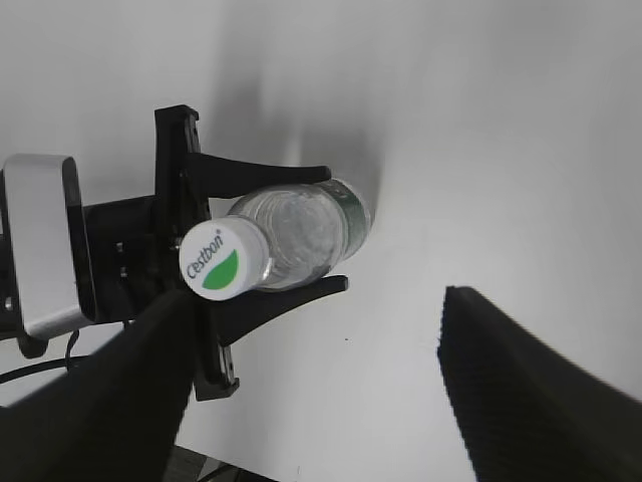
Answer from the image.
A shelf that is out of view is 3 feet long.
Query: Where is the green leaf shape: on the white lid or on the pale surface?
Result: On the white lid
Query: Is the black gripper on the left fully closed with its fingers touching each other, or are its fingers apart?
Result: Its fingers are apart, with a bottle between them.
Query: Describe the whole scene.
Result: A black robotic gripper reaches in from the left beside a small clear bottle with a white lid. The background is a plain, pale grey surface with soft shadows. Two dark, blurry shapes appear in the foreground near the bottom of the view.
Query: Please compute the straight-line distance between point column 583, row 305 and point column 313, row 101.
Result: About 9.0 inches.
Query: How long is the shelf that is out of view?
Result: The shelf is 3 feet long.
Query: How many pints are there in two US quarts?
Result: There are four pints in two US quarts.
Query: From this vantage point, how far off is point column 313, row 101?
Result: About 14.1 inches.
